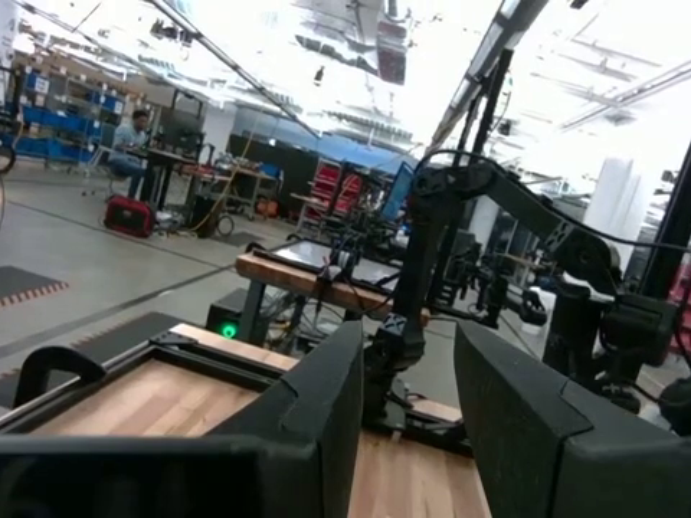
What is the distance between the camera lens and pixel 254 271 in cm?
177.6

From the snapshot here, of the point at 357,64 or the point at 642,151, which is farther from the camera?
the point at 357,64

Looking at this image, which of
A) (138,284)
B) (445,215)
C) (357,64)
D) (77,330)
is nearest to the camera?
(445,215)

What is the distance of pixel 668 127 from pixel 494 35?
2742mm

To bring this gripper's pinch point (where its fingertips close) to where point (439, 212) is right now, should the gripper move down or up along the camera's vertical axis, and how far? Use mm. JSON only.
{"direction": "up", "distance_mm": 92}

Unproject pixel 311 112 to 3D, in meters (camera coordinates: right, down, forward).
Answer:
(-0.402, -1.767, 5.683)

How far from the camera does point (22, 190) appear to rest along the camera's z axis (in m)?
5.385

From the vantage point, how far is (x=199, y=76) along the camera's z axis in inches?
228.16

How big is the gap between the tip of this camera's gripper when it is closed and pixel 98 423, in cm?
59.2

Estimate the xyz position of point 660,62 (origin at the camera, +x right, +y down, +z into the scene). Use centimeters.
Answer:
(249.8, -156.2, 354.3)

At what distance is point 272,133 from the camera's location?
589.4cm

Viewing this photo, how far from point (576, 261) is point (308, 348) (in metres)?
2.373

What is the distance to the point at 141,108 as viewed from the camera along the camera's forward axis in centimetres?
569.1

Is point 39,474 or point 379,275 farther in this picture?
point 379,275

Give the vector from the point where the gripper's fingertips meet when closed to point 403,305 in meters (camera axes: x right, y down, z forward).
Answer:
(0.077, 0.055, 0.631)

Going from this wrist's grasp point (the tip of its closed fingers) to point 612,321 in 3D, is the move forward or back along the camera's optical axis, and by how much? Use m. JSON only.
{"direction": "forward", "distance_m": 0.418}

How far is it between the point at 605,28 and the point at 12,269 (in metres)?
4.623

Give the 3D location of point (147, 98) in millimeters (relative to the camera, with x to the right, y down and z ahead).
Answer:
(-2339, -1903, 5651)

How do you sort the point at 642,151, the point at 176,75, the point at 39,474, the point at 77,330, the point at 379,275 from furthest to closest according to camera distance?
the point at 176,75
the point at 642,151
the point at 77,330
the point at 379,275
the point at 39,474

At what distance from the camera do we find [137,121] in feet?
18.512

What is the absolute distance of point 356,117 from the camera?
557.8 centimetres

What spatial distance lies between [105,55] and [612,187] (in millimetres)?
5921

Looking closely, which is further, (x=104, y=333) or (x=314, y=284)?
(x=104, y=333)

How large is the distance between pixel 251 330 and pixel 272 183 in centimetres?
429.0

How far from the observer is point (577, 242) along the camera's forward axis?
1.828 ft

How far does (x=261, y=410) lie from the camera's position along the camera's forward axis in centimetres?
6.5

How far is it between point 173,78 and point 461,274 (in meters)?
5.074
